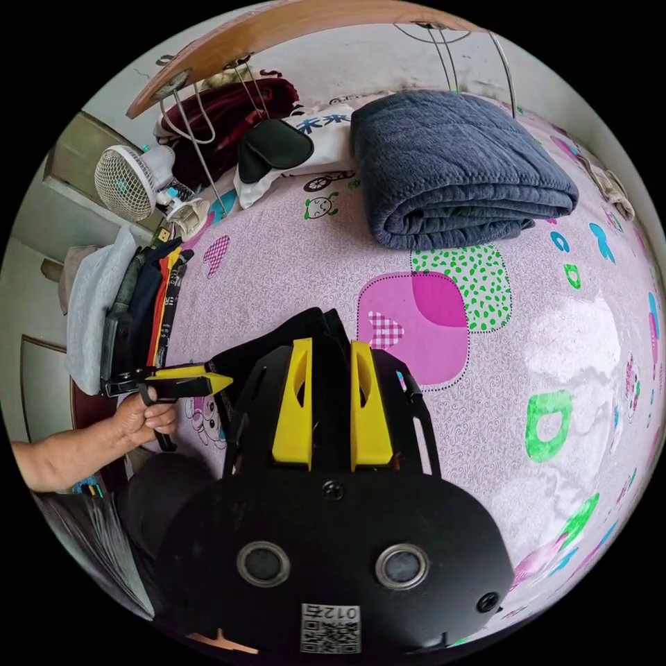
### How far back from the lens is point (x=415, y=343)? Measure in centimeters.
28.6

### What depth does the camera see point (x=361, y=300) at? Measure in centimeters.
32.4

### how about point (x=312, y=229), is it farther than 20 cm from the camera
Yes

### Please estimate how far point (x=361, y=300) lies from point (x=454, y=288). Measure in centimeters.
16.1

